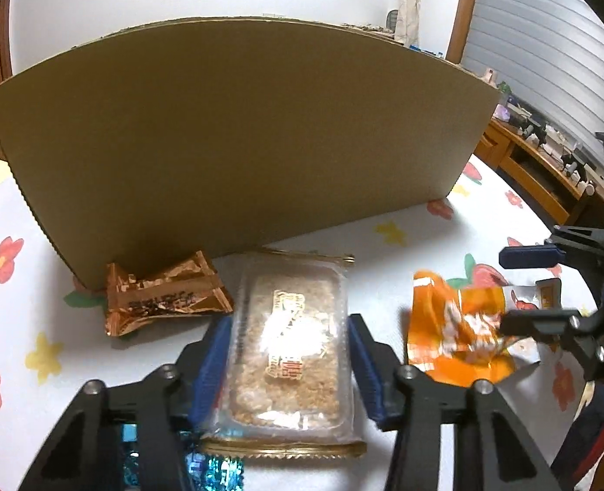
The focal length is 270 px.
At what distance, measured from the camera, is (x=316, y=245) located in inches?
6.53

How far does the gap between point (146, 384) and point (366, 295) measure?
119 millimetres

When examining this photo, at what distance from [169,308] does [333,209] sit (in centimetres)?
10.8

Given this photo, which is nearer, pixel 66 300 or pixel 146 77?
pixel 146 77

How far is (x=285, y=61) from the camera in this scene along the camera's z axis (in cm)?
7.8

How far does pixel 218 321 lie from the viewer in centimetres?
10.2

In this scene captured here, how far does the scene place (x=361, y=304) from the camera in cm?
14.3

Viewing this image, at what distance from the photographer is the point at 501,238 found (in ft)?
0.697

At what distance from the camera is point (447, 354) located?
0.395 ft

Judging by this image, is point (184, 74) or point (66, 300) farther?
point (66, 300)

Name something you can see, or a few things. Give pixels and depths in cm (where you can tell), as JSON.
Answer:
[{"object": "tall cardboard box", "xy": [240, 135], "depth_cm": 9.5}, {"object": "pouch", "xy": [453, 323], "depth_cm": 12.4}, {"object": "copper foil packet", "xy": [165, 297], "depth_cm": 10.6}, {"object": "blue foil sweet", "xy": [217, 480]}]

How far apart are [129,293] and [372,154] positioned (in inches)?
5.58

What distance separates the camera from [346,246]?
0.169 m

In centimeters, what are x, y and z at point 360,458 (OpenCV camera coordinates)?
(2.7, 9.3, 8.8)

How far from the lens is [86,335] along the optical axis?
0.328ft

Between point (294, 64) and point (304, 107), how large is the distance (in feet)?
0.067

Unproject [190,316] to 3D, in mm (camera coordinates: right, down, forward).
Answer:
(-55, 35, 122)

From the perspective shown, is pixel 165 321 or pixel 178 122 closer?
pixel 178 122
